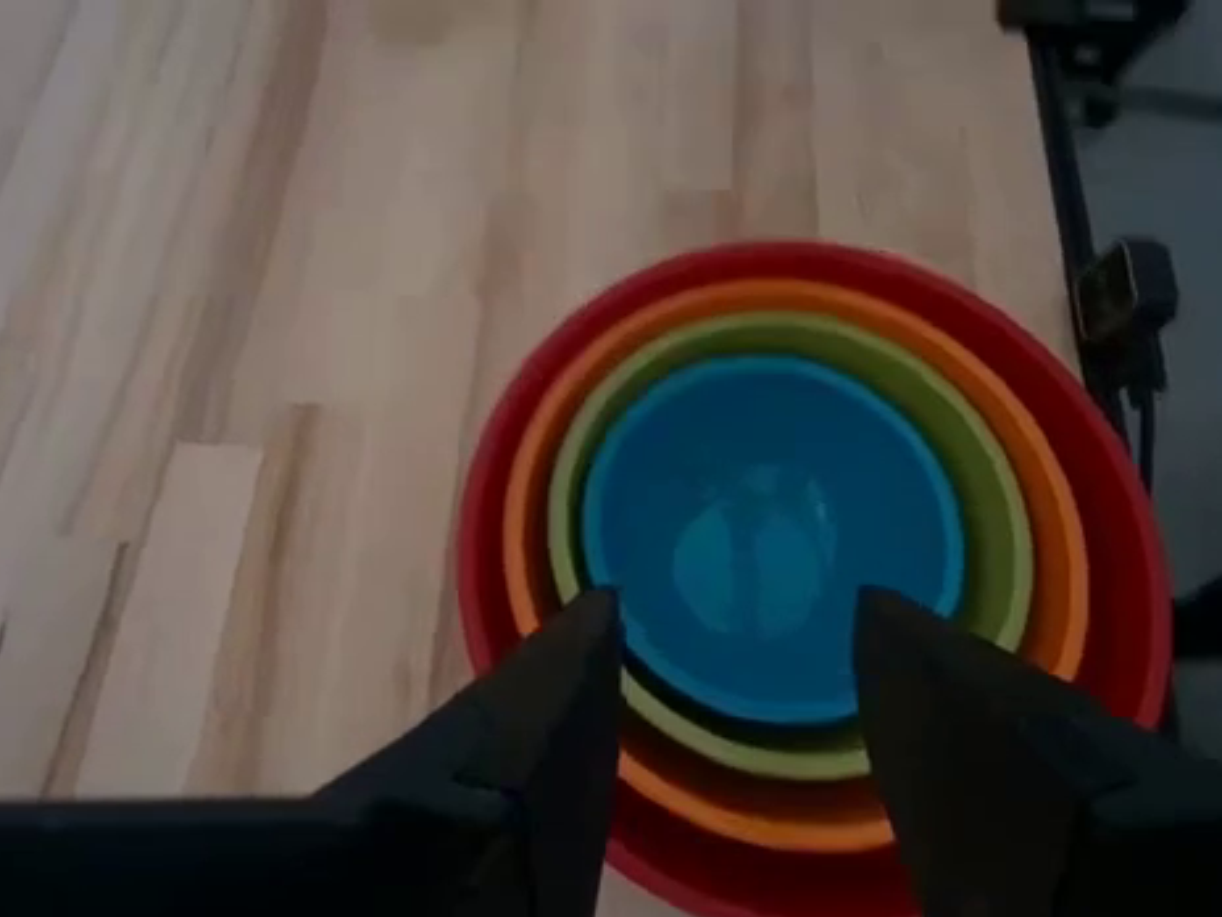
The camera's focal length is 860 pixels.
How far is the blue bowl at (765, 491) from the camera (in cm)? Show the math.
Real span: about 14.6 cm
Edge pixels: (643, 662), (891, 407)
Span in the image = sqrt((891 - 643)^2 + (662 - 407)^2) = 356 px
Distance = focal length * real span / span in the image = 860 * 14.6 / 356 = 35.3 cm
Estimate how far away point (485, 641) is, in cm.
28.5
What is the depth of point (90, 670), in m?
0.363
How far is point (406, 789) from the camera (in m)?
0.058
